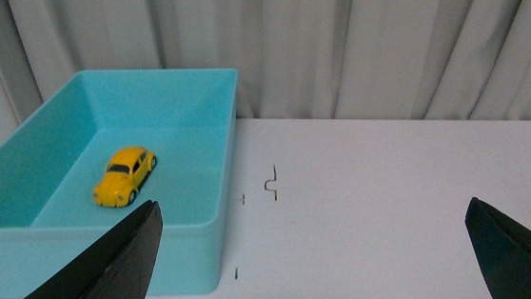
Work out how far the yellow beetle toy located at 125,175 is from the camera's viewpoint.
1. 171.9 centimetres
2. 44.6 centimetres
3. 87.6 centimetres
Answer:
2.
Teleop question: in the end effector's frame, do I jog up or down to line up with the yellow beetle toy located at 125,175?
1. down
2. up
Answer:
1.
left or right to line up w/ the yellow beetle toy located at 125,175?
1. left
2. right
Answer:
1.
